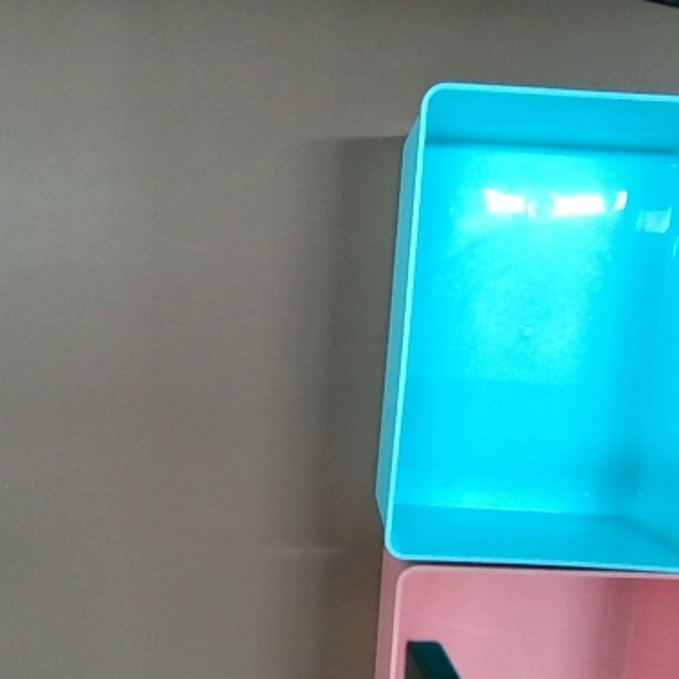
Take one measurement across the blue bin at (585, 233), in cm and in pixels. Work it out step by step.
Real size ~ 32.4 cm
Opposite edges: (562, 564), (601, 93)
Size in the image = sqrt((601 - 562)**2 + (564 - 93)**2) = 473 px
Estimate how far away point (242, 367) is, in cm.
57.5
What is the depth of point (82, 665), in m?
0.61
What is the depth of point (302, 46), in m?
0.54
